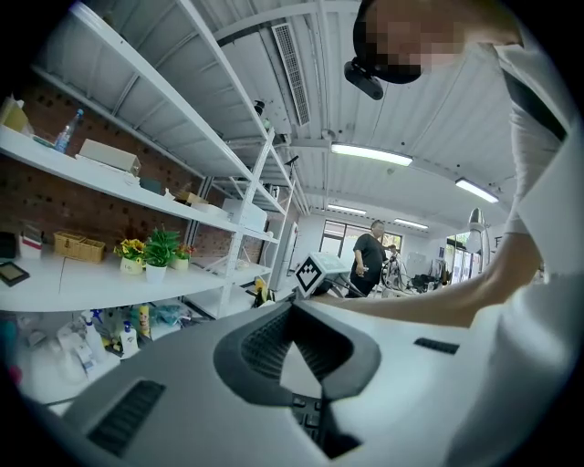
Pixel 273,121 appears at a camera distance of 1.66 m.
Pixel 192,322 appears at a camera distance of 0.83 m.
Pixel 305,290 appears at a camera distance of 0.25 m.
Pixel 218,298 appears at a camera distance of 1.46 m.
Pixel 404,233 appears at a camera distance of 5.24 m.
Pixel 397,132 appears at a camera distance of 1.56 m.
